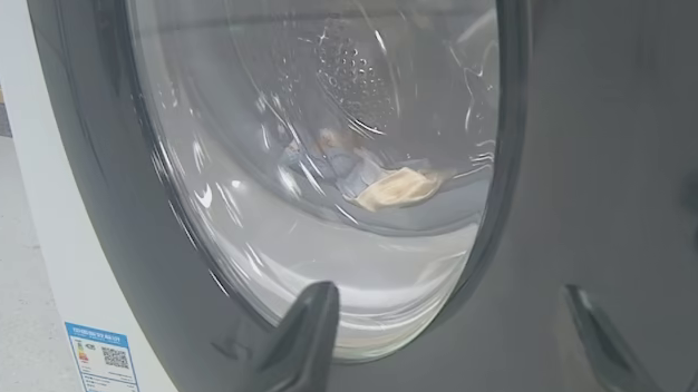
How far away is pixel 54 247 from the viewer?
55.9 centimetres

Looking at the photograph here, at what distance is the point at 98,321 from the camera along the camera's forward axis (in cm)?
59.8

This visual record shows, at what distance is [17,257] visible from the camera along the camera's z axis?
978 millimetres

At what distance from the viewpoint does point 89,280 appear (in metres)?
0.570

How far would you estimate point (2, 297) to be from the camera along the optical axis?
0.888m

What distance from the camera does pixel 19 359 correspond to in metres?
0.776

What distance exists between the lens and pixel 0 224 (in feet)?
3.506

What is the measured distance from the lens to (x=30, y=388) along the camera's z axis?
0.730 meters
